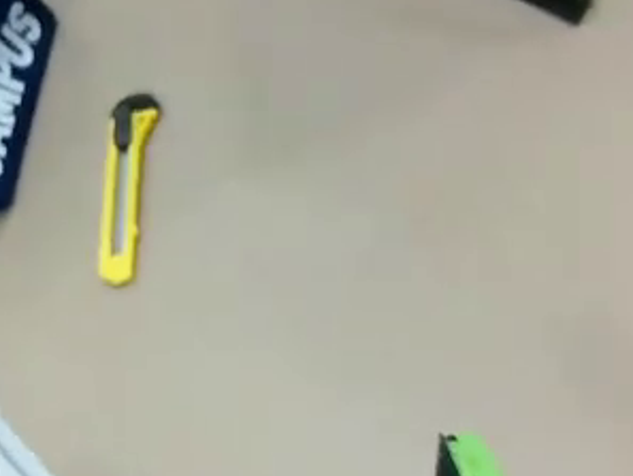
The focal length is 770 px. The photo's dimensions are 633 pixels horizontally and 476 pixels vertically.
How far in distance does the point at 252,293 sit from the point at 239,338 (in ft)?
0.095

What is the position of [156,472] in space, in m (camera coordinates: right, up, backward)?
(-0.089, -0.135, -0.426)

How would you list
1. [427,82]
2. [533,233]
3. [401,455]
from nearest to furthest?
[401,455]
[533,233]
[427,82]

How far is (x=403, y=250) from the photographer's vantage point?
0.470m

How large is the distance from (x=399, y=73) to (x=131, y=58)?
0.203m

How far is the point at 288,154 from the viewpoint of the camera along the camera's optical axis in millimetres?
512

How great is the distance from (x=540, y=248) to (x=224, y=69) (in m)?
0.254

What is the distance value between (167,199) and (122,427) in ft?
0.508

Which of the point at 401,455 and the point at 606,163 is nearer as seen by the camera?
the point at 401,455

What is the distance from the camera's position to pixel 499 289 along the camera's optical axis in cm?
45.2

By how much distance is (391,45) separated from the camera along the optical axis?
21.36 inches

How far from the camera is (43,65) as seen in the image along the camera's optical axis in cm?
57.6

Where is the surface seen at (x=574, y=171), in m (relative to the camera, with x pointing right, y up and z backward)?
(0.166, 0.042, -0.480)

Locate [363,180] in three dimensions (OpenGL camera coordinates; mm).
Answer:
(30, 36, -495)

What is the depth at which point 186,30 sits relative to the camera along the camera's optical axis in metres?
0.575

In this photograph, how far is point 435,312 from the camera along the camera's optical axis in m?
0.450

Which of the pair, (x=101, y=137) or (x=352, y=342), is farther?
(x=101, y=137)

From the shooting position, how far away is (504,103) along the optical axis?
1.669 feet

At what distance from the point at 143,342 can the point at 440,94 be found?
0.254 meters

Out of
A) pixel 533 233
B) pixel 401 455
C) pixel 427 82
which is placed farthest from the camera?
pixel 427 82

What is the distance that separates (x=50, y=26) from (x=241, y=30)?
160 mm

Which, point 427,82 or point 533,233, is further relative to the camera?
point 427,82

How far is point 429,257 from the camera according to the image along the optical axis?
0.466 metres
